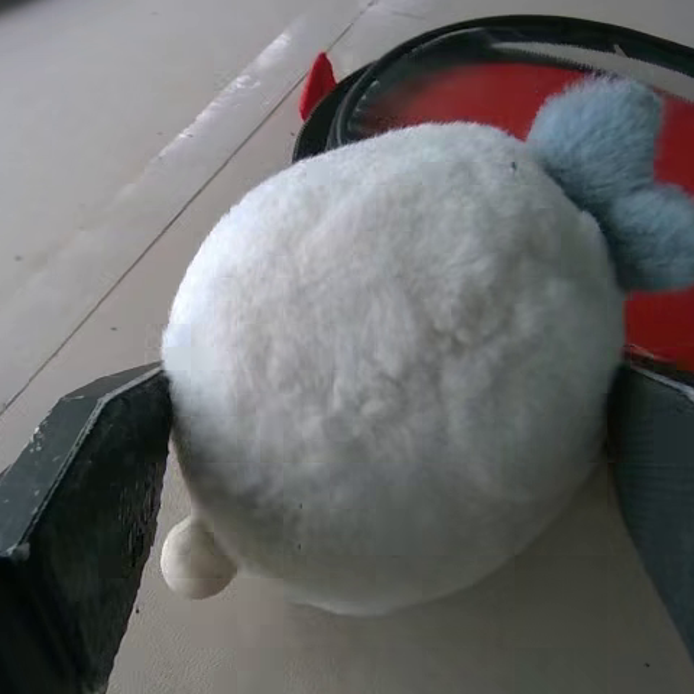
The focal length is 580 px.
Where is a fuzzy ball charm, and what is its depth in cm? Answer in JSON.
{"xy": [388, 362], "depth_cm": 7.2}
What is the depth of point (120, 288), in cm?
14.5
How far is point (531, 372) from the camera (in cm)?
7.4
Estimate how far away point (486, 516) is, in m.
0.076
